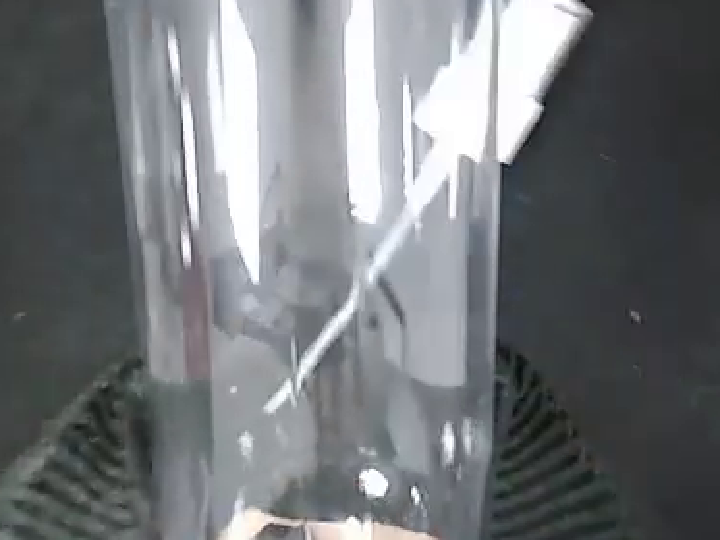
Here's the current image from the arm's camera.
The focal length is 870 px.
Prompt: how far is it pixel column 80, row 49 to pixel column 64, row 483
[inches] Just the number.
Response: 6.2

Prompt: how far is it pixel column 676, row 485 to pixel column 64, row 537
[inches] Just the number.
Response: 8.0

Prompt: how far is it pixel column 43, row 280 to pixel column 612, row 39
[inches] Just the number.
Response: 6.5

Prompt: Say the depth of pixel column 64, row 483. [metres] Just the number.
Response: 0.097

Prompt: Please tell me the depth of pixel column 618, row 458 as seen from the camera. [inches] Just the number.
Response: 9.9

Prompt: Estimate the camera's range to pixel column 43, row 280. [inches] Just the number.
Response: 9.6

